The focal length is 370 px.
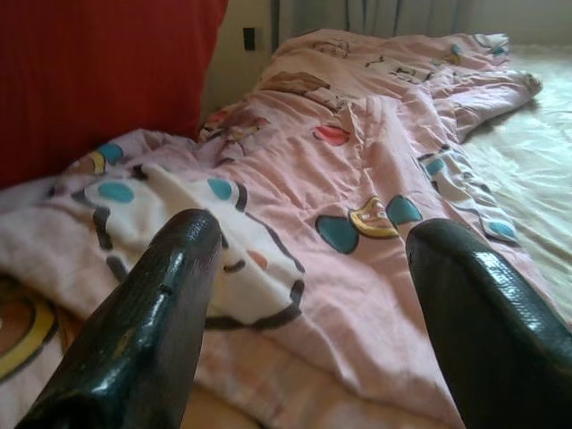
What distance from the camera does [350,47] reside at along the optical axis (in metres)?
1.101

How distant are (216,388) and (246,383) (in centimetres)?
2.1

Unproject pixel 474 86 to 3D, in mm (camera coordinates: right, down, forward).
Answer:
(415, -284, 795)

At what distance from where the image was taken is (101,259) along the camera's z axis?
9.55 inches

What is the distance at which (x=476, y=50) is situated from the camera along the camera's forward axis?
1064mm

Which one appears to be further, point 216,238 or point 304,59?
point 304,59

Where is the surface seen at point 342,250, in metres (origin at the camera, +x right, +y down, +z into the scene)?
(0.057, 0.039, 0.375)

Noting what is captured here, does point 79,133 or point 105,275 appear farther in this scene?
point 79,133

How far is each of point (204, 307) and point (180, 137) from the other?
2.049 feet

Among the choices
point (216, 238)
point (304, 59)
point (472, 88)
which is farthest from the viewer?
point (304, 59)

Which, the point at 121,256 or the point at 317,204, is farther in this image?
the point at 317,204

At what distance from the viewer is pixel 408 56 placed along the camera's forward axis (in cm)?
105.7

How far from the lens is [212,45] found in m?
0.620

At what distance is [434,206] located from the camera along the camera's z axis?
0.443 m

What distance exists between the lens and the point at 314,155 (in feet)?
1.643

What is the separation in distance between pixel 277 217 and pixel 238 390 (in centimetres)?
17.5

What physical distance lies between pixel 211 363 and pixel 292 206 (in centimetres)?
20.5

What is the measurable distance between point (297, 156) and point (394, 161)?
0.132 meters

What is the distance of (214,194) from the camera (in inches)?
13.41

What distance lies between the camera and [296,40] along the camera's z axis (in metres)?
1.120

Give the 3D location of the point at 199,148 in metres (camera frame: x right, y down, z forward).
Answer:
(-0.156, -0.114, 0.633)

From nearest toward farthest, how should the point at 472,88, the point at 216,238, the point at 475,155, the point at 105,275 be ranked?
1. the point at 216,238
2. the point at 105,275
3. the point at 475,155
4. the point at 472,88

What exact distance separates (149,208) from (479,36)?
1196 mm
